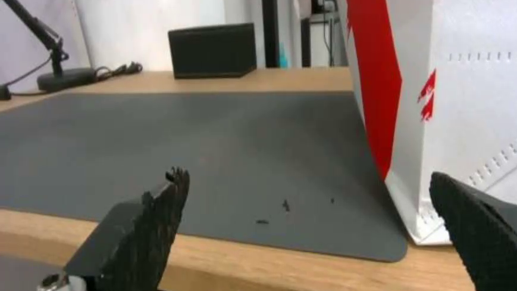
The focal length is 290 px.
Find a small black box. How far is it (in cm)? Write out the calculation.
Pixel: (217, 51)
Opposite edges: (171, 56), (255, 48)
Apparent size = √((255 − 171)² + (56 − 48)²) = 84 px
True size ≈ 22.8 cm
Depth = focal length × true size ÷ apparent size = 290 × 22.8 ÷ 84 = 78.7 cm
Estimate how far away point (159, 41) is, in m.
0.93
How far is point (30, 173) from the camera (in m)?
0.39
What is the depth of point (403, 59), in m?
0.21
